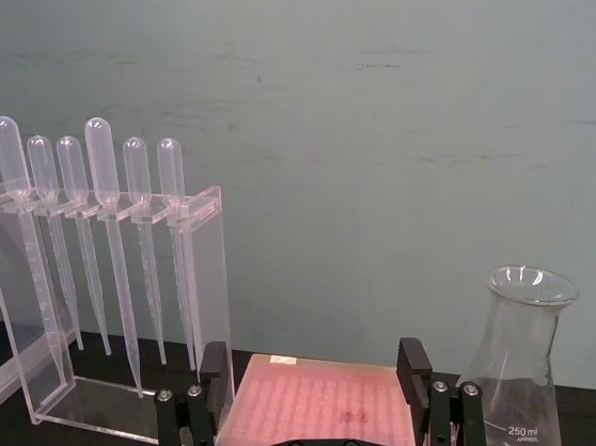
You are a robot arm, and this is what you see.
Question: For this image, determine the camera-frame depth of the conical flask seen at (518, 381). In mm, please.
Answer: 231 millimeters

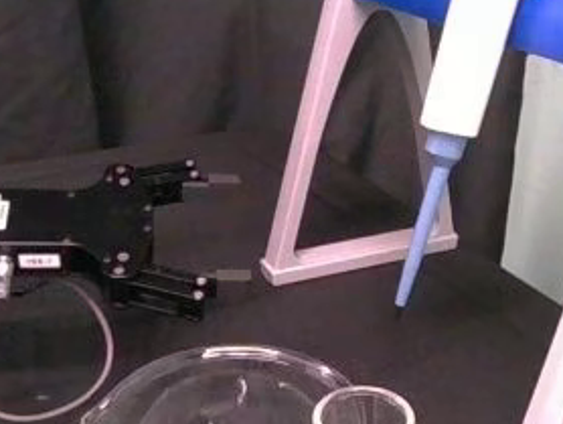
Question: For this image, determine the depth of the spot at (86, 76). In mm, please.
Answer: 839 millimeters

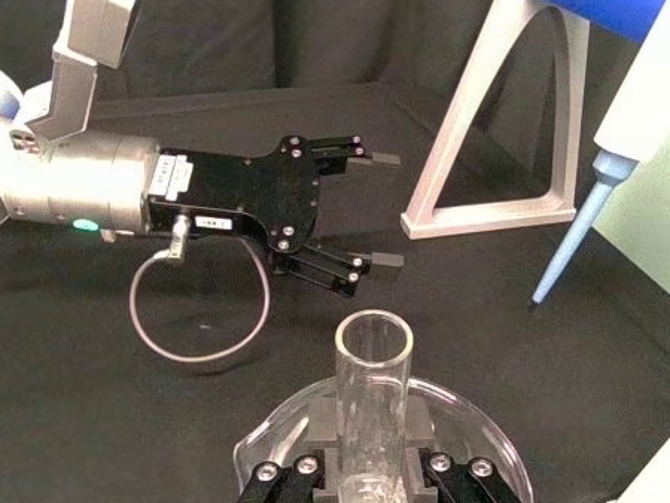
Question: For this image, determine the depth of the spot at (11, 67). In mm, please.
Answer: 672 millimeters

